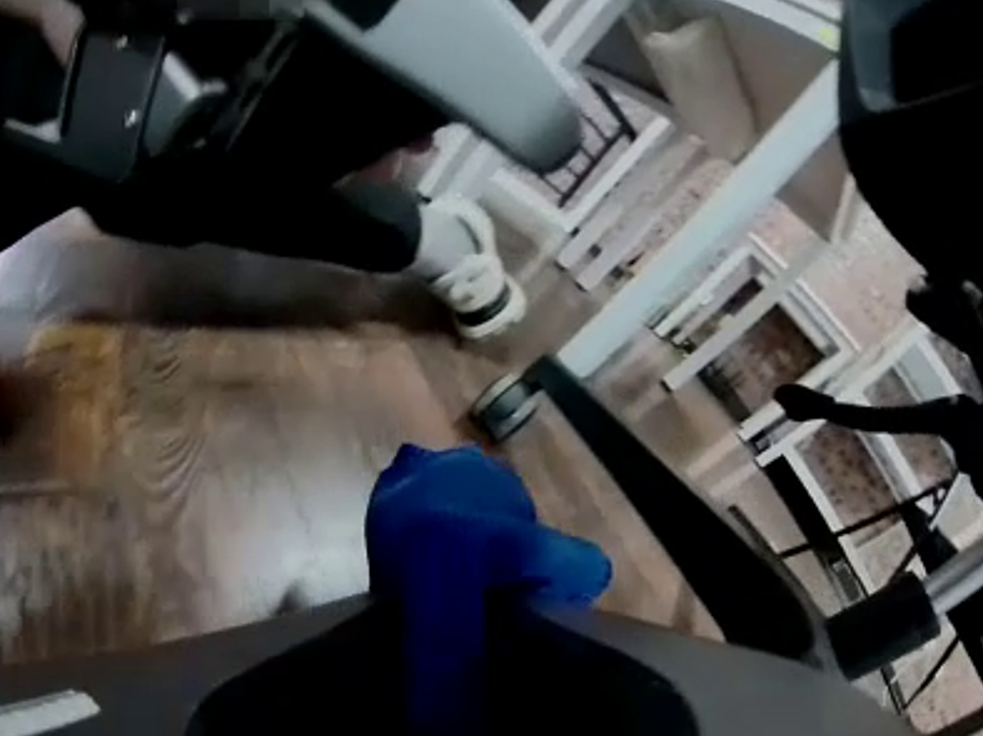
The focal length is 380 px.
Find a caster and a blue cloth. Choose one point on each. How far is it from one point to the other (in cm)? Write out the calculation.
Caster: pixel (510, 400), depth ≈ 35.3 cm
Blue cloth: pixel (455, 537), depth ≈ 9.2 cm
Difference in the image plane ≈ 7.0 cm
Depth difference = 35.3 - 9.2 = 26.1 cm
Total distance = √(difference in the image plane² + depth difference²) = √(7.0² + 26.1²) = 27.0 cm
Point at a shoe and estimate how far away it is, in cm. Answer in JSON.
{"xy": [477, 290], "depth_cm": 42.4}
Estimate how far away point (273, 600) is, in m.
0.178
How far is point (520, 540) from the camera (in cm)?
9.9
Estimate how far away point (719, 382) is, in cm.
218.4
